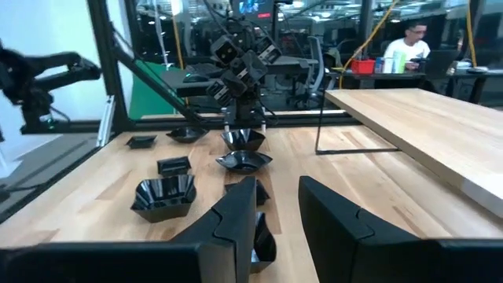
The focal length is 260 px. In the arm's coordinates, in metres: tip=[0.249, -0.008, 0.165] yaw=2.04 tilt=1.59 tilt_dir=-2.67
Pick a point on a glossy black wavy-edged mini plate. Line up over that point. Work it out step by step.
Glossy black wavy-edged mini plate: at (171, 166)
Spot straight below the gripper: below the picture
Gap right in the picture ≈ -0.186 m
Gap up in the picture ≈ 0.362 m
Picture right, in the arm's axes = (cos(yaw), sin(yaw)) = (cos(2.04), sin(2.04)) = (-0.452, 0.892)
Picture up, in the arm's axes = (-sin(yaw), cos(yaw)) = (-0.892, -0.452)
Move = gap right · picture right + gap up · picture up = -0.186 · (-0.452, 0.892) + 0.362 · (-0.892, -0.452) = (-0.239, -0.330) m
Target = tip + move = (0.249, -0.008) + (-0.239, -0.330) = (0.010, -0.338) m
Length of the move = √((-0.239)² + (-0.330)²) = 0.407 m
Lined up before the move (within 0.02 m)? 0.407 ≥ 0.02, so no
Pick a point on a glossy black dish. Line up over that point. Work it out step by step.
Glossy black dish: at (165, 197)
Spot straight below the gripper: below the picture
Gap right in the picture ≈ -0.162 m
Gap up in the picture ≈ 0.251 m
Picture right, in the arm's axes = (cos(yaw), sin(yaw)) = (cos(2.04), sin(2.04)) = (-0.452, 0.892)
Picture up, in the arm's axes = (-sin(yaw), cos(yaw)) = (-0.892, -0.452)
Move = gap right · picture right + gap up · picture up = -0.162 · (-0.452, 0.892) + 0.251 · (-0.892, -0.452) = (-0.151, -0.258) m
Target = tip + move = (0.249, -0.008) + (-0.151, -0.258) = (0.098, -0.266) m
Length of the move = √((-0.151)² + (-0.258)²) = 0.299 m
Lined up before the move (within 0.02 m)? 0.299 ≥ 0.02, so no
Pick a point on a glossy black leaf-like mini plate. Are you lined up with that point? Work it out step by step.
Glossy black leaf-like mini plate: at (241, 161)
Spot straight below the gripper: below the picture
Gap right in the picture ≈ -0.047 m
Gap up in the picture ≈ 0.365 m
Picture right, in the arm's axes = (cos(yaw), sin(yaw)) = (cos(2.04), sin(2.04)) = (-0.452, 0.892)
Picture up, in the arm's axes = (-sin(yaw), cos(yaw)) = (-0.892, -0.452)
Move = gap right · picture right + gap up · picture up = -0.047 · (-0.452, 0.892) + 0.365 · (-0.892, -0.452) = (-0.304, -0.207) m
Target = tip + move = (0.249, -0.008) + (-0.304, -0.207) = (-0.055, -0.215) m
Length of the move = √((-0.304)² + (-0.207)²) = 0.368 m
Lined up (within 0.02 m)? 0.368 ≥ 0.02, so no
